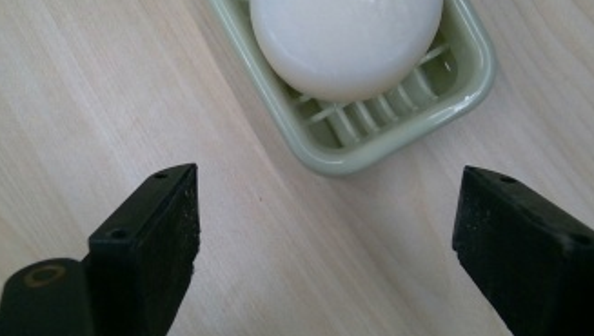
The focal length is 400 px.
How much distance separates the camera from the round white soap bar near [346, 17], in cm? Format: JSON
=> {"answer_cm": 12.5}
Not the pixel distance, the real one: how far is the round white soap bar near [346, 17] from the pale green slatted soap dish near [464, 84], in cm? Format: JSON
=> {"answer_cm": 5.3}
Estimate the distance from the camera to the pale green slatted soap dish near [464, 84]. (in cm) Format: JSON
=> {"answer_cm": 14.6}
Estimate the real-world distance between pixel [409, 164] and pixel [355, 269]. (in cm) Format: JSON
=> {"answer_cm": 5.4}
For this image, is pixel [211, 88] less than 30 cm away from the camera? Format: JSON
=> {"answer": true}
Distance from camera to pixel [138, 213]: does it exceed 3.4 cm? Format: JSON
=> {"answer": true}
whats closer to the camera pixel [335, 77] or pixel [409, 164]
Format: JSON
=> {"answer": "pixel [335, 77]"}
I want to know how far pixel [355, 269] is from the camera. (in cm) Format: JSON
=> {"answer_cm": 18.2}
